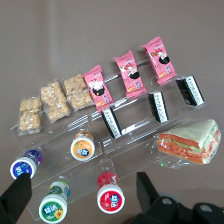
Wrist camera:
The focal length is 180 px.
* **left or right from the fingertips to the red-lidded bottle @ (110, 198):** right
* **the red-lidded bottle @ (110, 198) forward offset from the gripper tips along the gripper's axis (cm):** 18.5
